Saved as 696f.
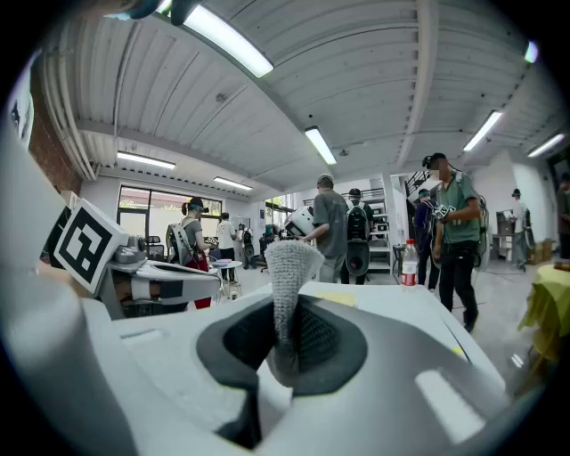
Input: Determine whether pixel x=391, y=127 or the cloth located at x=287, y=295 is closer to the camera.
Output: The cloth located at x=287, y=295.
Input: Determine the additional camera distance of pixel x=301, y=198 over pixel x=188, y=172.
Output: 2.89 metres.
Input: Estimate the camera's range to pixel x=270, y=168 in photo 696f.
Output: 3.52 metres.
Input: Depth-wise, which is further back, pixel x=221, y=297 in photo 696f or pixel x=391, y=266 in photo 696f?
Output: Pixel x=391, y=266 in photo 696f.
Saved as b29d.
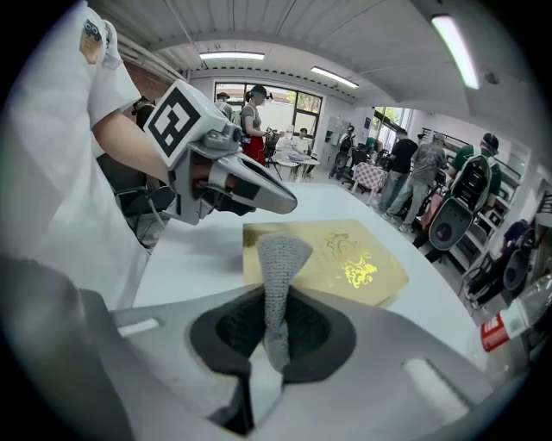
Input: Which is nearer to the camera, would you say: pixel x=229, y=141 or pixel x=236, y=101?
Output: Pixel x=229, y=141.
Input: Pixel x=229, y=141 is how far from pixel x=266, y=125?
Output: 4.69 metres.
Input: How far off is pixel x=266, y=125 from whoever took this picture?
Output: 3.72 metres.
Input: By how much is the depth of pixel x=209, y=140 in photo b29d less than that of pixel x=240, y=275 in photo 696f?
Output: 3.44 metres.
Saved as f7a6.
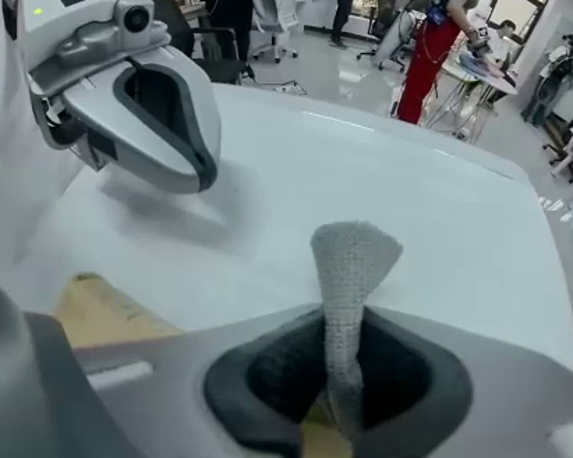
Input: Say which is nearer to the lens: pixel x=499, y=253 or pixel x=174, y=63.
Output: Pixel x=174, y=63.
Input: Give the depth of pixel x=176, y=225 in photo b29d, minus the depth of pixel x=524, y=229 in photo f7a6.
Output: 0.12 metres.
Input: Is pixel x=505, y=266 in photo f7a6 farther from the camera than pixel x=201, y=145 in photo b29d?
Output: Yes.
